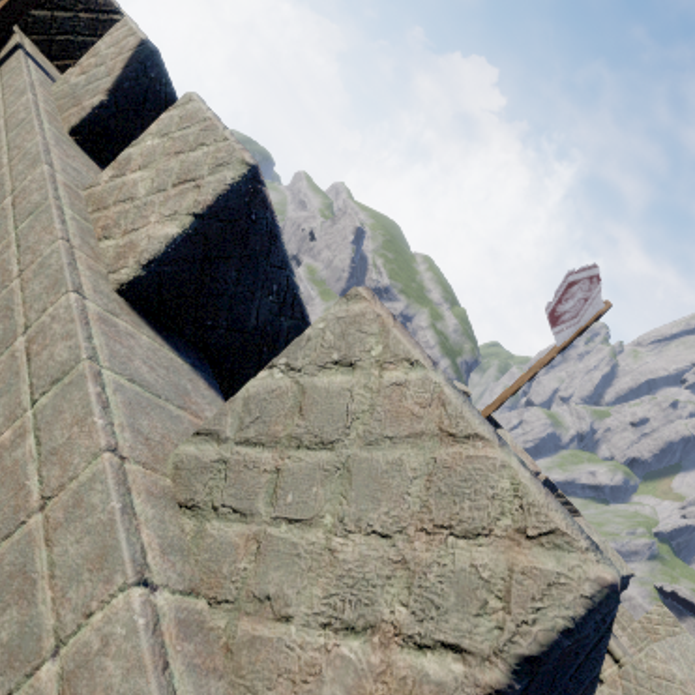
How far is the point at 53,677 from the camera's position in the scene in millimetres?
1654

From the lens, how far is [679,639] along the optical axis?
9096 mm

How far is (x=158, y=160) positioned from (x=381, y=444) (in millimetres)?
2681

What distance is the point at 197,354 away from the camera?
3490 millimetres

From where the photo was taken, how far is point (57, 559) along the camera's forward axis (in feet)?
6.19

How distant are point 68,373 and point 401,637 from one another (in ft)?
5.41

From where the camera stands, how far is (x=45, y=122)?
471cm

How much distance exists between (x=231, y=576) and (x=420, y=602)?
65cm

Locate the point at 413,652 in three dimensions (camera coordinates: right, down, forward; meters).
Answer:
(0.16, 0.73, 1.43)

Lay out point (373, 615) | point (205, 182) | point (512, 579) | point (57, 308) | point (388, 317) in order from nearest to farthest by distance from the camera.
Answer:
point (512, 579), point (373, 615), point (388, 317), point (57, 308), point (205, 182)

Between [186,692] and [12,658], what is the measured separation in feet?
1.97

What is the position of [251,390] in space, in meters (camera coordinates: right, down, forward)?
(-0.34, 0.16, 2.21)

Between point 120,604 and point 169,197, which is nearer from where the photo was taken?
point 120,604

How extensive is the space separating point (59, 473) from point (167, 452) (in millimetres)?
377

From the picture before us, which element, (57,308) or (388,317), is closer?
(388,317)

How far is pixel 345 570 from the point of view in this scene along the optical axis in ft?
5.37

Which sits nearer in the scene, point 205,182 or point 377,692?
point 377,692

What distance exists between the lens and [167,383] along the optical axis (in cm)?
285

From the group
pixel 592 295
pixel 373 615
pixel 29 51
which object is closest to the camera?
pixel 373 615

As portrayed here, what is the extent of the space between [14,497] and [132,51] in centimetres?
420

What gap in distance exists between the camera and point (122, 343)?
9.13 ft

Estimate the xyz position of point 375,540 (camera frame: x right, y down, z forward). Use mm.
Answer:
(83, 525, 1631)

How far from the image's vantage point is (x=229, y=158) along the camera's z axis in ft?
10.6
